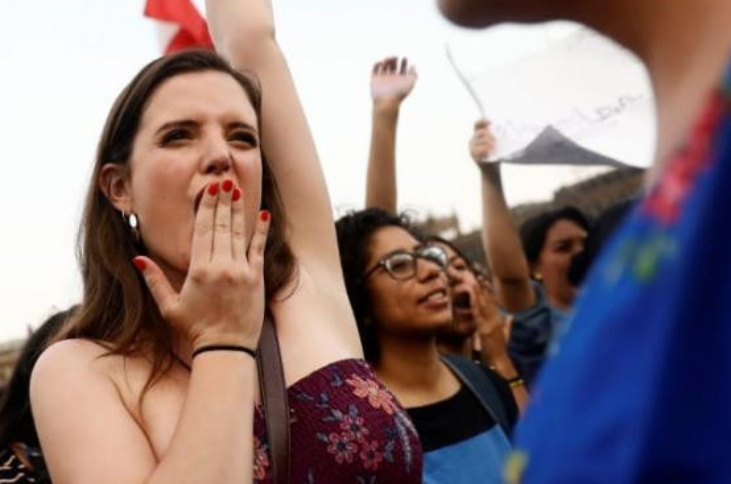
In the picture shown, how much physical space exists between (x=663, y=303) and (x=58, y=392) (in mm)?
1503

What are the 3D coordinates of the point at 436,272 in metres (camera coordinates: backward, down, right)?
(-4.05, 0.11, 0.25)

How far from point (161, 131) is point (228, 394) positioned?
2.15 ft

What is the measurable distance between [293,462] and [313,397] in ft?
0.42

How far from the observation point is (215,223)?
6.64 feet

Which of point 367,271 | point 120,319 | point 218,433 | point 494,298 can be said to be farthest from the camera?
point 494,298

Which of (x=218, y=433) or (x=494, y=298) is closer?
(x=218, y=433)

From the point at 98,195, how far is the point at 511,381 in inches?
119

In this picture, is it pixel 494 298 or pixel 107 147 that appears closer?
pixel 107 147

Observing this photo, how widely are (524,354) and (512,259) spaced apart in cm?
54

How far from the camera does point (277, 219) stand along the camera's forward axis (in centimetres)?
243

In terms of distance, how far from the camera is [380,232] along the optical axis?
4.24 meters

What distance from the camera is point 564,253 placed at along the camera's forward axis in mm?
5763

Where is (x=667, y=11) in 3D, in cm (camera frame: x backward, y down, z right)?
(-85, -17, 22)

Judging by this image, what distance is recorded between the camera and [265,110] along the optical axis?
8.17ft

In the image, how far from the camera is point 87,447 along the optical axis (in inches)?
72.7

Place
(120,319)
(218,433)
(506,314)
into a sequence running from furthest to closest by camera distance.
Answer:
(506,314), (120,319), (218,433)

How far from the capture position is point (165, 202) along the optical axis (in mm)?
2197

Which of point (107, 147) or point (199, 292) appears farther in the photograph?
point (107, 147)

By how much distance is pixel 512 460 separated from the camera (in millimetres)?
877

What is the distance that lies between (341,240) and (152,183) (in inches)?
81.7

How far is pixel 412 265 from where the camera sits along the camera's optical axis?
159 inches

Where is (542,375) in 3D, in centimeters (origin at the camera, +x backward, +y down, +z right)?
(-82, 9, 13)
